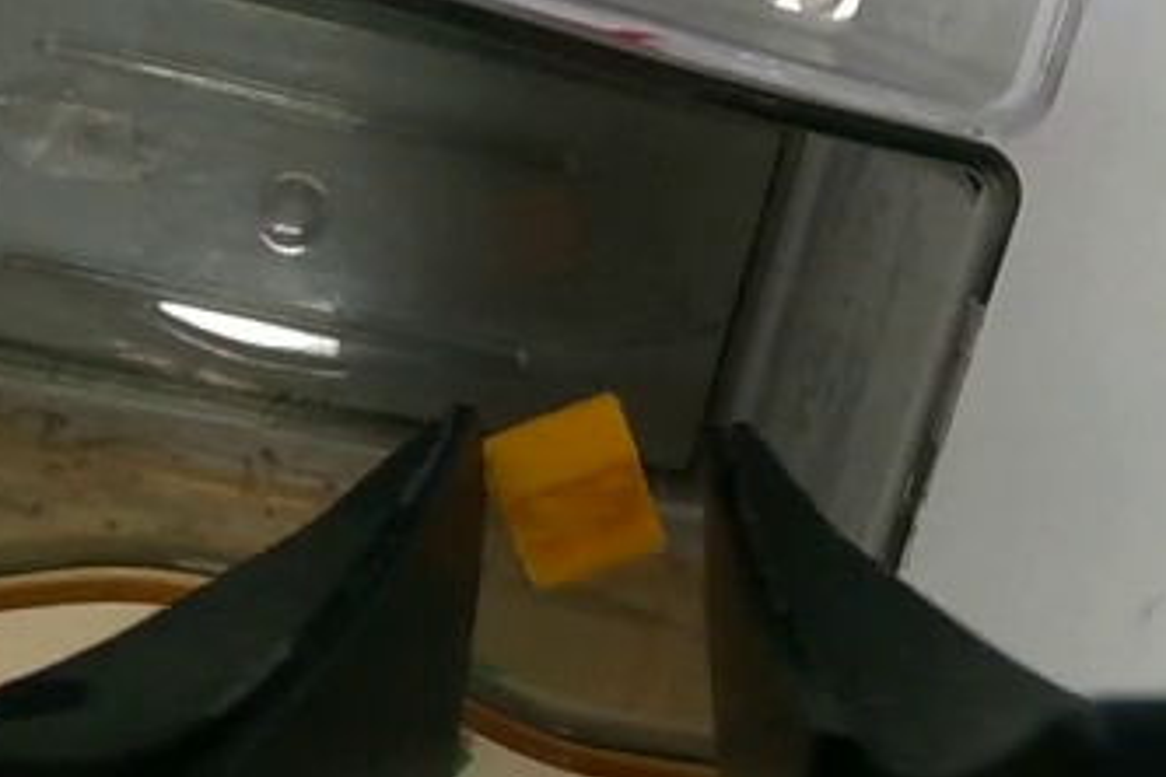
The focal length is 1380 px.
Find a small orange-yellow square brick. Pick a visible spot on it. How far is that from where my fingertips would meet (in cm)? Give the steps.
Where the fingertips would meet: pixel (588, 445), depth ≈ 14.9 cm
Small orange-yellow square brick: pixel (565, 474), depth ≈ 14.4 cm
Forward = object depth - fingertip depth = 14.4 - 14.9 = -0.5 cm
Right of the fingertips ≈ -0.2 cm
Down from the fingertips ≈ 0.3 cm
Distance = √(forward² + right² + down²) = √((-0.5)² + (-0.2)² + 0.3²) = 0.6 cm
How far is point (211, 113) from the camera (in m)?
0.20
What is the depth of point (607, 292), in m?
0.21
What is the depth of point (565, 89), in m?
0.20
